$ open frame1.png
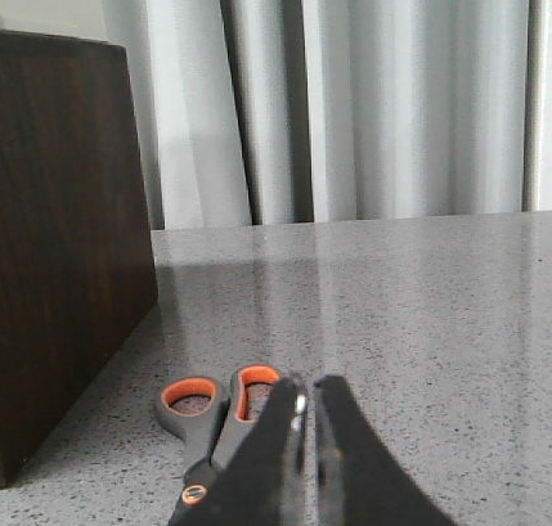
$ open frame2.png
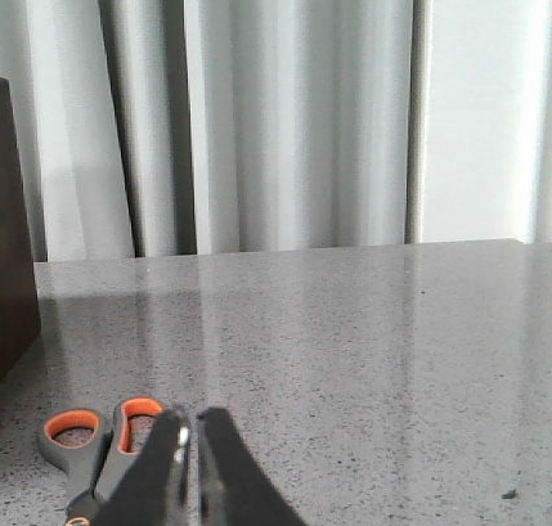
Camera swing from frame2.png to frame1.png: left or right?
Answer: Left
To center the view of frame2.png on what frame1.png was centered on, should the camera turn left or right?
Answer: Left
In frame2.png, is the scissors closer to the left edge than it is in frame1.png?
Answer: Yes
